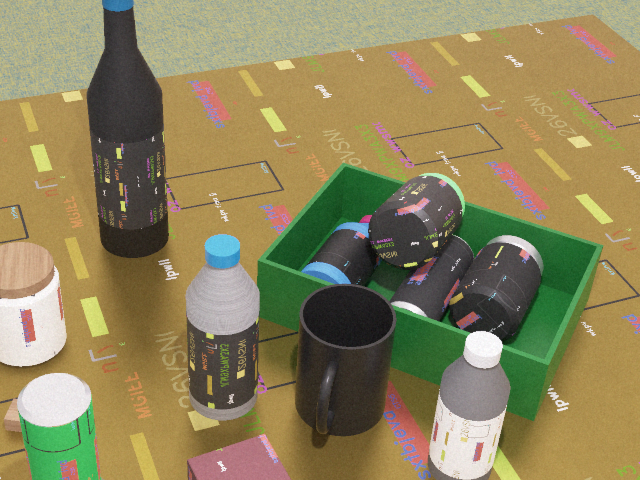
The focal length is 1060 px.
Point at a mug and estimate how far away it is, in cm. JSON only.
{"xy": [340, 366], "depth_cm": 92.2}
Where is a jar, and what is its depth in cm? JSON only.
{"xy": [416, 221], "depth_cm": 103.2}
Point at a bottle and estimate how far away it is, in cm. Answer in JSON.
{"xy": [127, 141], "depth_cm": 106.8}
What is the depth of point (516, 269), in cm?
106.8
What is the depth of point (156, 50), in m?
3.410
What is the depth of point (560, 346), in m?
1.010
